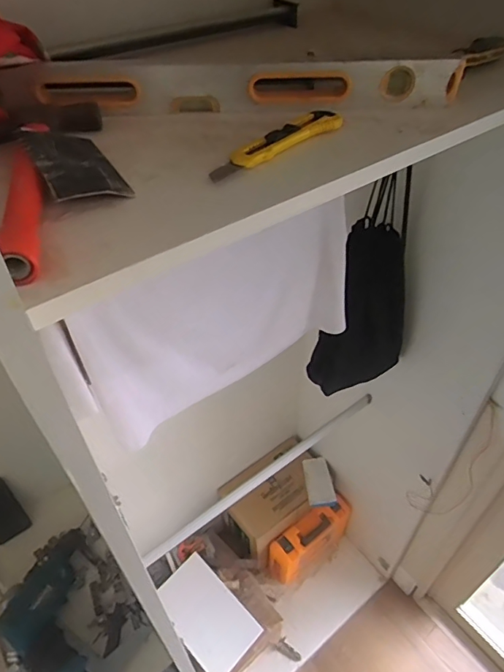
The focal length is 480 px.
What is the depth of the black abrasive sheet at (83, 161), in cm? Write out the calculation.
Endpoints: (19, 132), (133, 196)
Real size ≈ 11.4 cm
Apparent size = √((133 - 19)² + (196 - 132)²) = 131 px
Distance from the camera = focal length · real size / apparent size = 480 · 11.4 / 131 = 41.8 cm
